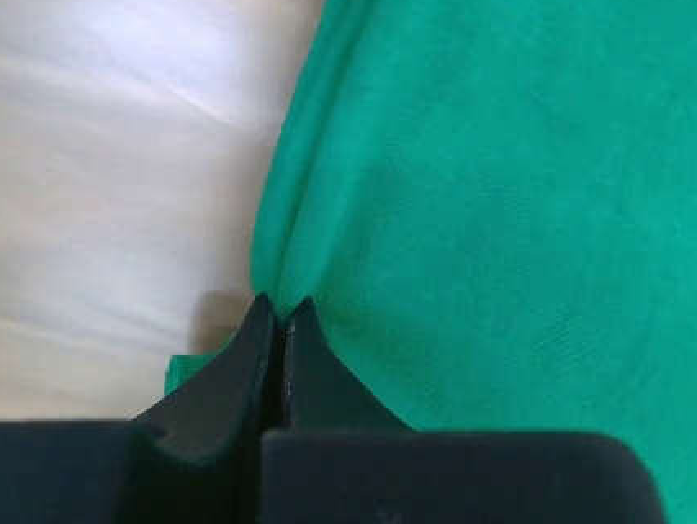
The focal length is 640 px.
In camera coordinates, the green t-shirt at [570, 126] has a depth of 14.8 centimetres.
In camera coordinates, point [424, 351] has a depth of 16.0 centimetres.
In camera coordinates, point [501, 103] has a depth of 14.5 centimetres.
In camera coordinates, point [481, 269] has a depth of 15.5 centimetres.
